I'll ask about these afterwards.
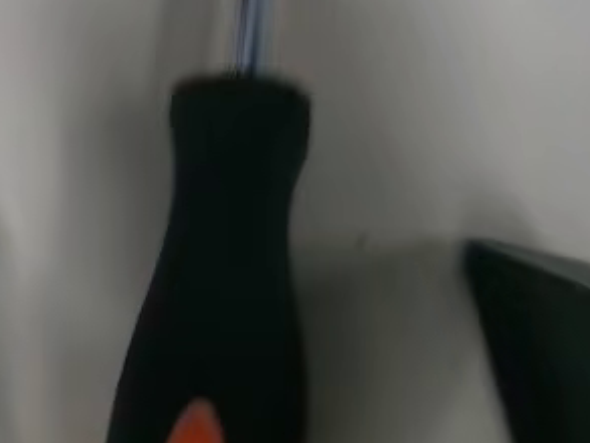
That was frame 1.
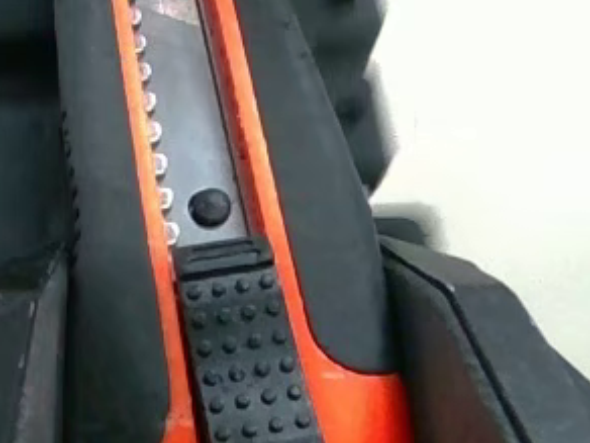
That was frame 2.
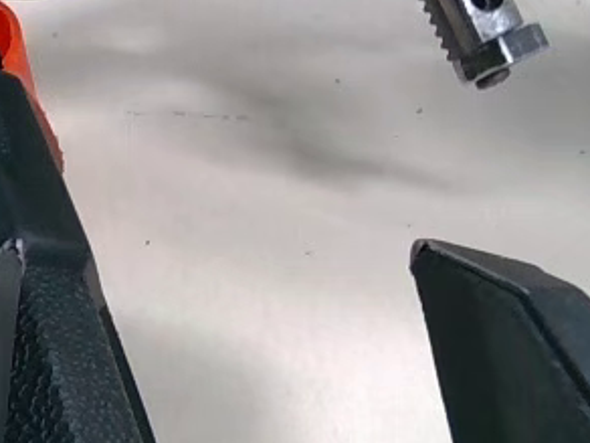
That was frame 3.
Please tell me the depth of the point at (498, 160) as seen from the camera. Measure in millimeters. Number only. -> 206
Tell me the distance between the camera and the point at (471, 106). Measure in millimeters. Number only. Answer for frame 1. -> 105
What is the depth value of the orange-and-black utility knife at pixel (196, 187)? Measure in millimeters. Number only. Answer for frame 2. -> 102
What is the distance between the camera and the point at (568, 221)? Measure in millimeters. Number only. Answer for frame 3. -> 198
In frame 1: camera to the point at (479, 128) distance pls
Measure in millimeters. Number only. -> 105
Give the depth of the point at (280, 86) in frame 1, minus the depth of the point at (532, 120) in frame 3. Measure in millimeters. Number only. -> -124
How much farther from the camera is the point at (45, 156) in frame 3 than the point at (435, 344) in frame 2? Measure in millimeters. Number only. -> 35
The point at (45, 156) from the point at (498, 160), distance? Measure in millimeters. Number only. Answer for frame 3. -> 125
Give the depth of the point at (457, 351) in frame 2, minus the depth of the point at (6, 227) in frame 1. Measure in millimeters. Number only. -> -26
